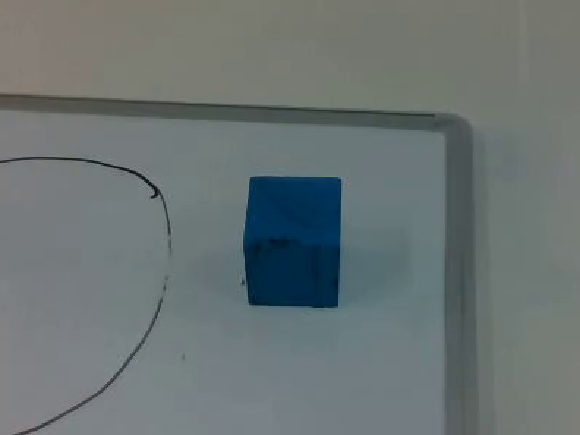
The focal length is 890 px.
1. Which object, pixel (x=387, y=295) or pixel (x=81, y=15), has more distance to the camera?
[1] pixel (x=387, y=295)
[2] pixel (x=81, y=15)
[2] pixel (x=81, y=15)
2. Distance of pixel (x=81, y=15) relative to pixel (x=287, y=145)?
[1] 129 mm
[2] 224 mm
[2] 224 mm
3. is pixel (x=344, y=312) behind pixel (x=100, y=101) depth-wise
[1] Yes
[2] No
[2] No
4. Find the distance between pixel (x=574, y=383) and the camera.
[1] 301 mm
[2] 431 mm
[2] 431 mm
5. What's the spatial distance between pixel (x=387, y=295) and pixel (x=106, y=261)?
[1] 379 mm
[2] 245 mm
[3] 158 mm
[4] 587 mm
[3] 158 mm
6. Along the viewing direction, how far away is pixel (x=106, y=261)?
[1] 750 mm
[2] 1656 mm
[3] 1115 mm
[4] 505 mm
[4] 505 mm
